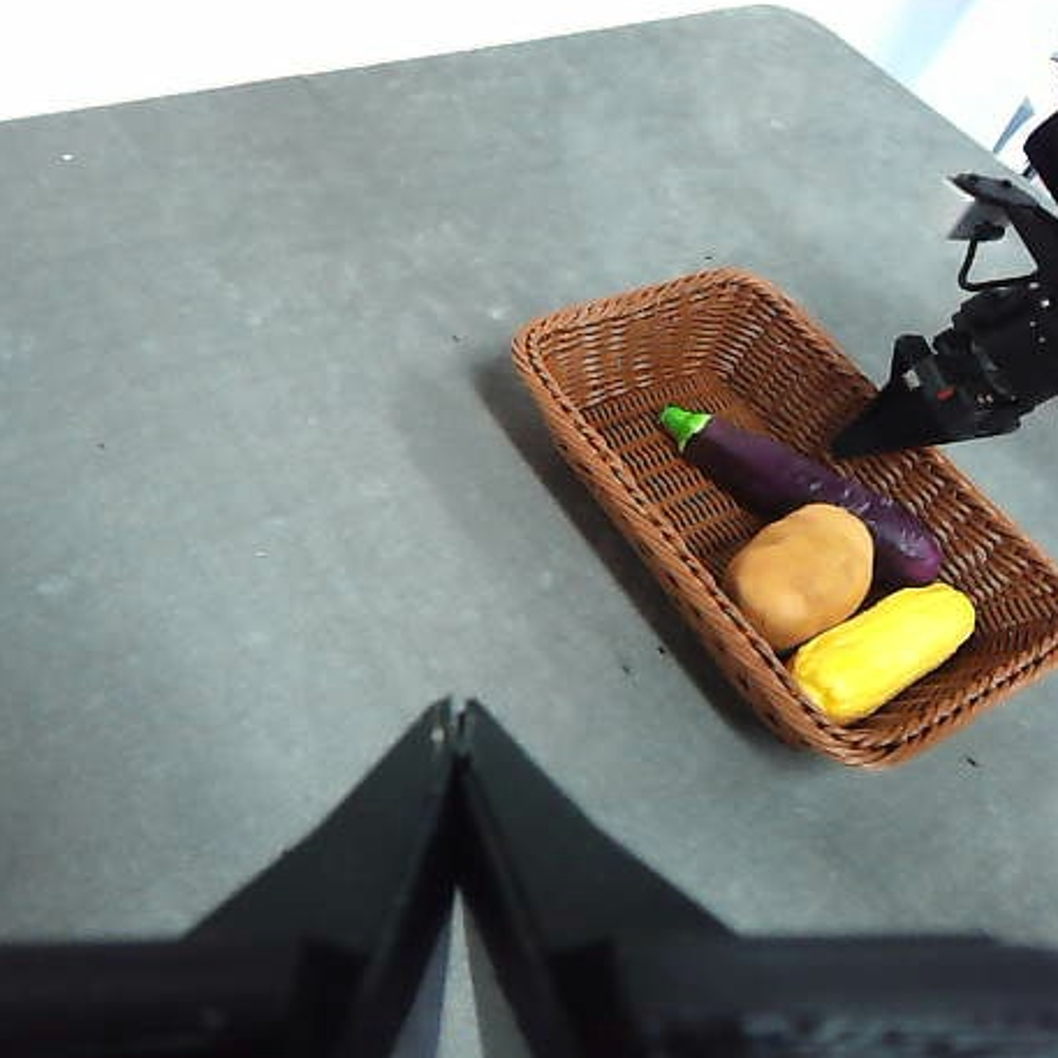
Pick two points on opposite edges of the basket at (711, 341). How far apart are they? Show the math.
Real span ~ 29.1 cm
Edge pixels: (623, 294), (972, 718)
Apparent span = sqrt((972 - 623)**2 + (718 - 294)**2) = 549 px
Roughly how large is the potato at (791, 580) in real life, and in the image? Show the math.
Real span ~ 7.4 cm
Edge pixels: (742, 607), (870, 538)
Apparent span = sqrt((870 - 742)**2 + (607 - 538)**2) = 145 px
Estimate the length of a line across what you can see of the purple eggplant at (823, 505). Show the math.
Real span ~ 17.1 cm
Edge pixels: (660, 418), (939, 568)
Apparent span = sqrt((939 - 660)**2 + (568 - 418)**2) = 317 px
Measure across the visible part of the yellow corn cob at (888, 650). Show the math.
Real span ~ 3.7 cm
Edge pixels: (864, 612), (910, 682)
Apparent span = sqrt((910 - 864)**2 + (682 - 612)**2) = 84 px
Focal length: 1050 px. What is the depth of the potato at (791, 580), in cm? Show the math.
Distance = focal length * real span / apparent span = 1050 * 7.4 / 145 = 53.6 cm
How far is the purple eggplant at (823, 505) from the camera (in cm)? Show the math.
Distance = focal length * real span / apparent span = 1050 * 17.1 / 317 = 56.6 cm
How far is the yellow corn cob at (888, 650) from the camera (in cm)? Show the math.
Distance = focal length * real span / apparent span = 1050 * 3.7 / 84 = 46.2 cm
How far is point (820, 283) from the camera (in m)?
0.771
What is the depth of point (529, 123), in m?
0.829
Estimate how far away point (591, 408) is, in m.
0.628
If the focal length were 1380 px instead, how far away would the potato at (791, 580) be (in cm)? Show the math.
Distance = focal length * real span / apparent span = 1380 * 7.4 / 145 = 70.4 cm
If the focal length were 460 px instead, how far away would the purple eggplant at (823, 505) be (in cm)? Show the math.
Distance = focal length * real span / apparent span = 460 * 17.1 / 317 = 24.8 cm
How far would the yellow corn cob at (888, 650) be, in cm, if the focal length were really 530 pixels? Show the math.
Distance = focal length * real span / apparent span = 530 * 3.7 / 84 = 23.3 cm
